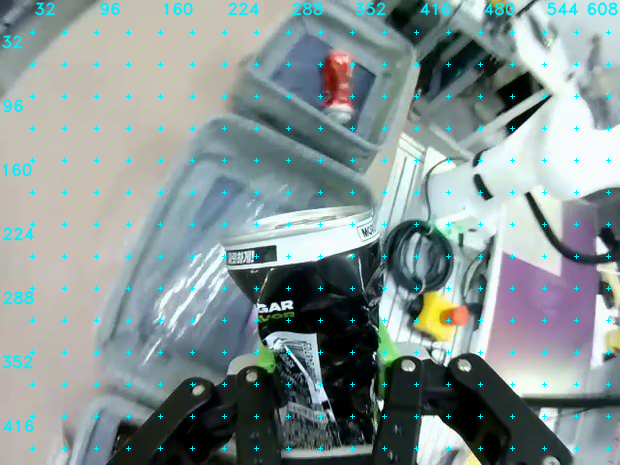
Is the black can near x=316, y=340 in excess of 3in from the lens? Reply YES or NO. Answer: YES
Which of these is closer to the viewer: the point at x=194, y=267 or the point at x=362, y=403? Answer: the point at x=362, y=403
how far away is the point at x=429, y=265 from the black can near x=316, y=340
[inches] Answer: about 25.3in
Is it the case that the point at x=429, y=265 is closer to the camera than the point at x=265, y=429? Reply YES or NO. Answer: NO
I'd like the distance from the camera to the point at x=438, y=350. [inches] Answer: about 26.6in
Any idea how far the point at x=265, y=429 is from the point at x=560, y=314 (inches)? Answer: about 34.9in
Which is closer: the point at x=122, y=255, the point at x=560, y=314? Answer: the point at x=122, y=255
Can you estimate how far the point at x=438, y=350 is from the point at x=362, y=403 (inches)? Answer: about 25.0in
